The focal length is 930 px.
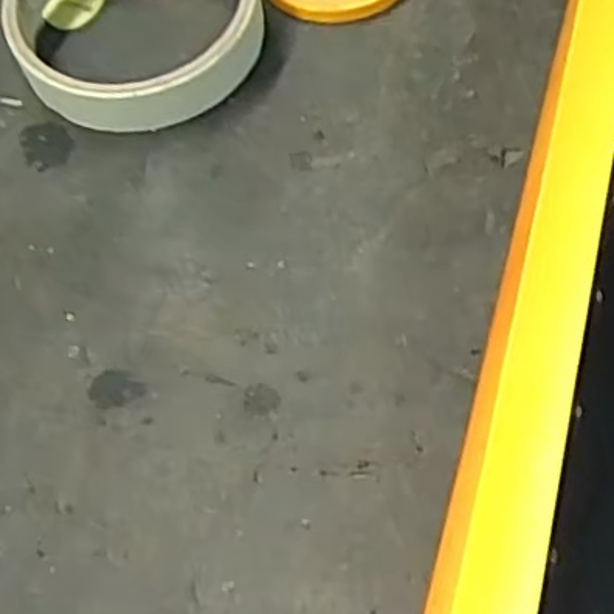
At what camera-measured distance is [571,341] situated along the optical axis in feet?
0.64

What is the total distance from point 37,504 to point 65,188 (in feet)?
0.34

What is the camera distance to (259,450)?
0.816ft

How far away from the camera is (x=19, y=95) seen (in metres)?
0.32

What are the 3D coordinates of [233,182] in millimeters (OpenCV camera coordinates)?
(-24, -40, 299)

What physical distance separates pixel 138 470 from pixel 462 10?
7.71 inches

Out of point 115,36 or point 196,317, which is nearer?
point 196,317

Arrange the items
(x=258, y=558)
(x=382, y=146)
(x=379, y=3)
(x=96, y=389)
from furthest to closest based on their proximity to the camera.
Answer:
(x=379, y=3) > (x=382, y=146) > (x=96, y=389) > (x=258, y=558)

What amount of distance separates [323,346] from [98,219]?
84 millimetres

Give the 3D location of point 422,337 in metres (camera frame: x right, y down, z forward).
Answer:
(0.033, 0.009, 0.263)

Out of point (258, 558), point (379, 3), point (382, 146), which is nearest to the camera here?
point (258, 558)

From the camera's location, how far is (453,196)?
0.942 ft

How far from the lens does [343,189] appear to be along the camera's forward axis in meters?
0.29

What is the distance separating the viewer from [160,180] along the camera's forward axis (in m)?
0.30

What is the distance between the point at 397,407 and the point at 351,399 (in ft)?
0.04

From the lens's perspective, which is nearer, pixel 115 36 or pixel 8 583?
pixel 8 583

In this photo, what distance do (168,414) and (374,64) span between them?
5.60 inches

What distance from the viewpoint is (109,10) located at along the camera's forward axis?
0.35m

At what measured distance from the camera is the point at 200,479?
0.806 feet

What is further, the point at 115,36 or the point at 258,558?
the point at 115,36

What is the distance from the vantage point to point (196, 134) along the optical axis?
1.014 ft

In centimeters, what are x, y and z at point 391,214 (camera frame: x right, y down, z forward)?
(2.6, -2.8, 28.5)

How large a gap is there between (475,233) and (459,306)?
0.086 ft
